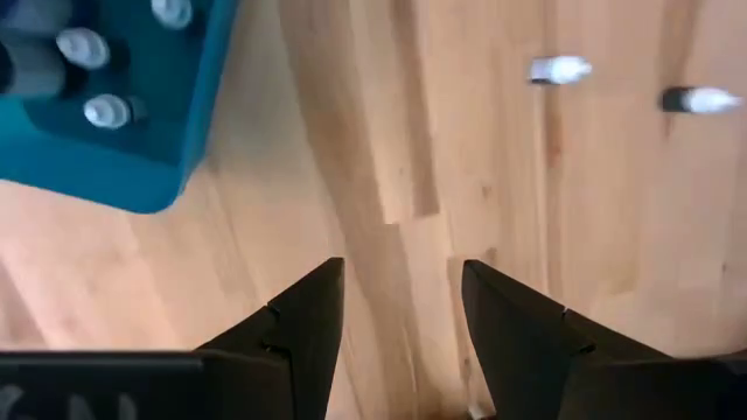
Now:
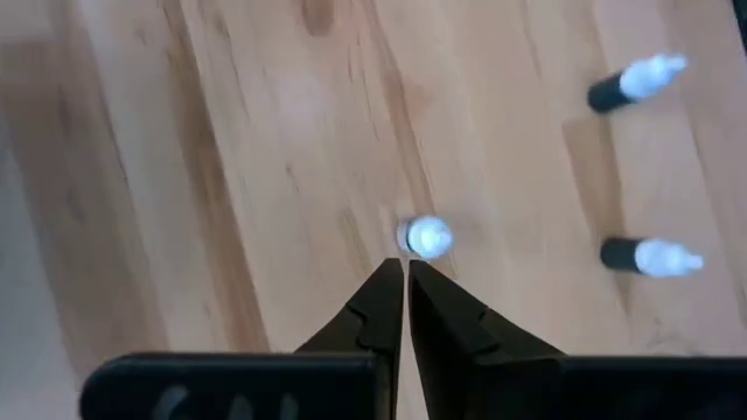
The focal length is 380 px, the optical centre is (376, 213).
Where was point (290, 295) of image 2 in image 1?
[450, 104]
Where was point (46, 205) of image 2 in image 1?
[293, 20]
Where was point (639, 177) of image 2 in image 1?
[707, 43]
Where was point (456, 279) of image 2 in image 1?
[559, 106]
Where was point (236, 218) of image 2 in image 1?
[421, 44]
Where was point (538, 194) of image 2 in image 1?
[630, 48]
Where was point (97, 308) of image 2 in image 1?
[326, 99]
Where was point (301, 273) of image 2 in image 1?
[459, 89]
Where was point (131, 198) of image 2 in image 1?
[351, 20]
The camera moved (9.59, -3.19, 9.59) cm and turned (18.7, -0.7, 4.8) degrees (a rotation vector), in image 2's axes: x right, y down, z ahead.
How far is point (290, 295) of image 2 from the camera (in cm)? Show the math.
Same point in image 1: (450, 104)
Lens distortion: small
With the camera's turn undone = (450, 104) rotated by (-18.7, 0.7, -4.8) degrees = (448, 225)
Shift in x = 448 − 290 = 158 px
Pixels from centre = 448 − 376 = 72 px
Depth = (focal length × move right − pixels from centre × move ahead) ÷ shift = (380 × 9.59 − 72 × 9.59) ÷ 158 = (3644.2 − 690.48) ÷ 158 = 2953.72 ÷ 158 = 18.7 cm
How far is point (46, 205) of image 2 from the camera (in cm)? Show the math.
Same point in image 1: (293, 20)
Lens distortion: small
With the camera's turn undone = (293, 20) rotated by (-18.7, 0.7, -4.8) degrees = (296, 165)
Shift in x = 296 − 46 = 250 px
Pixels from centre = 296 − 376 = -80 px
Depth = (focal length × move right − pixels from centre × move ahead) ÷ shift = (380 × 9.59 − (-80) × 9.59) ÷ 250 = (3644.2 − (-767.2)) ÷ 250 = 4411.4 ÷ 250 = 17.6 cm
